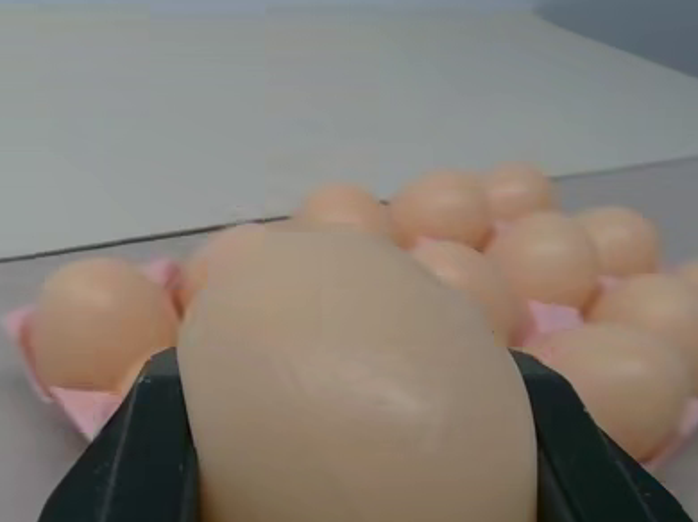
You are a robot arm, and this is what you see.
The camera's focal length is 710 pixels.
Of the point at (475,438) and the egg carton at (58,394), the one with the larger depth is the egg carton at (58,394).
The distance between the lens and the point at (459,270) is 20.4 cm.
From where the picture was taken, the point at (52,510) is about 5.9 cm away.
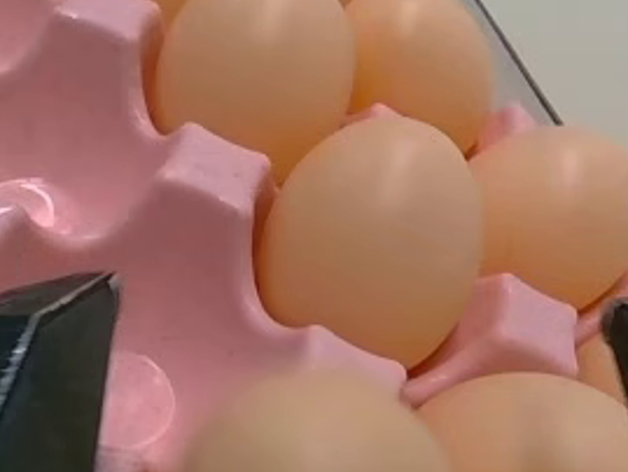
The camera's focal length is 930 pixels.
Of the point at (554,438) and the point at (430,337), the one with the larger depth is the point at (430,337).
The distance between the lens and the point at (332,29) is 17.6 cm.
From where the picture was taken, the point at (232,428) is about 10.7 cm away.
